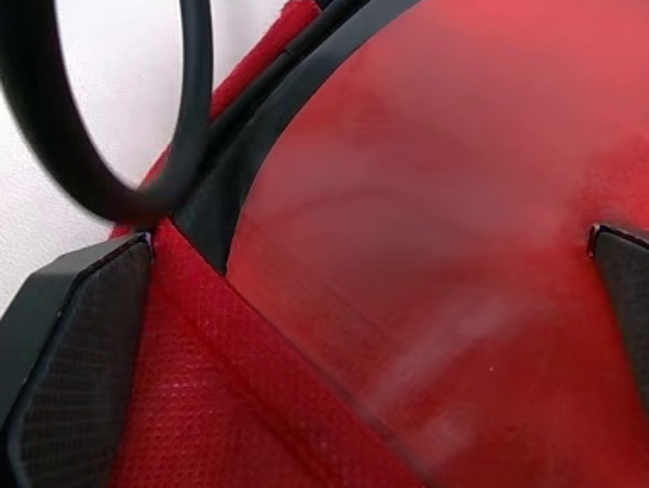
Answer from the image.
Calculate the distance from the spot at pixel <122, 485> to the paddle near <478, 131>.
7.7cm.
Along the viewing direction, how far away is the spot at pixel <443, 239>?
10.7cm.
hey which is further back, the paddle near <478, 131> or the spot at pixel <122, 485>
The paddle near <478, 131>.
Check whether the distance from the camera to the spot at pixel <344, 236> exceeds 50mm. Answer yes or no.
Yes.
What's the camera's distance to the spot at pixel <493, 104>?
11.5cm.
